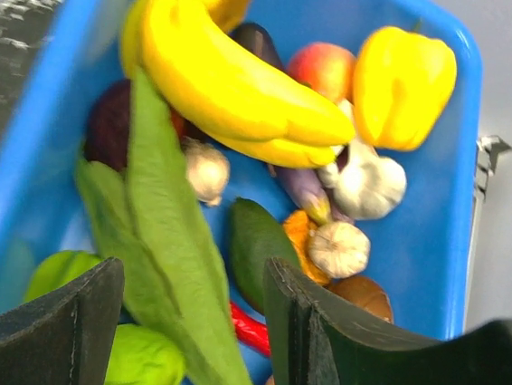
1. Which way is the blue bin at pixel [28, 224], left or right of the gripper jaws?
Left.
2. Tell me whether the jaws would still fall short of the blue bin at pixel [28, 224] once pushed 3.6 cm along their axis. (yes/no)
Yes.
